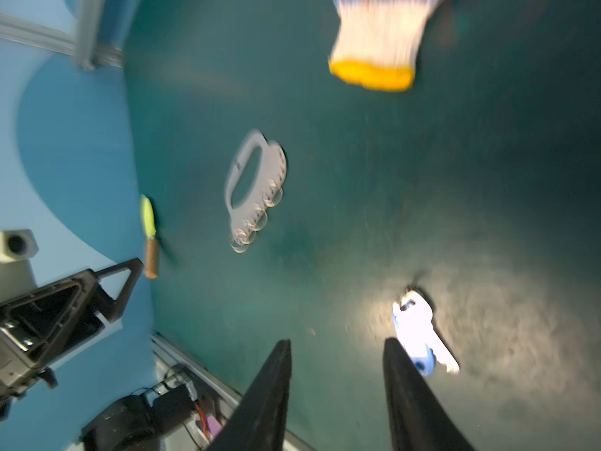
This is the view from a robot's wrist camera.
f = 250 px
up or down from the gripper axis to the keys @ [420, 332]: down
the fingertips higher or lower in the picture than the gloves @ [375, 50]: lower
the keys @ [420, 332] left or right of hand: right
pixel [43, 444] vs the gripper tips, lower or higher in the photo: lower
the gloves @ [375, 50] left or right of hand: right
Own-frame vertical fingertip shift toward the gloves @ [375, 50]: up
